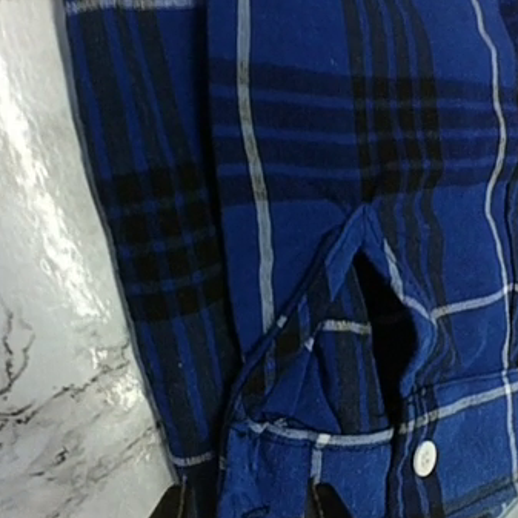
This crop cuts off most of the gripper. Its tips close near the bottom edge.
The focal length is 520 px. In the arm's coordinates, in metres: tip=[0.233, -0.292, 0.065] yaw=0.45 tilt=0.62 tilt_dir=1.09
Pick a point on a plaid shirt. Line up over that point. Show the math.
Plaid shirt: at (331, 62)
Spot straight below the gripper: (165, 424)
Gap right in the image ≈ 0.051 m
Gap up in the image ≈ 0.100 m
Image right, in the arm's axes = (cos(yaw), sin(yaw)) = (cos(0.45), sin(0.45)) = (0.900, 0.435)
Image up, in the arm's axes = (-sin(yaw), cos(yaw)) = (-0.435, 0.900)
Move = gap right × image right + gap up × image up = 0.051 × (0.900, 0.435) + 0.100 × (-0.435, 0.900) = (0.002, 0.112) m
Goal = tip + move = (0.233, -0.292) + (0.002, 0.112) = (0.235, -0.180) m
Distance to move = √(0.002² + 0.112²) = 0.112 m
Already lined up (within 0.02 m)? 0.112 ≥ 0.02, so no
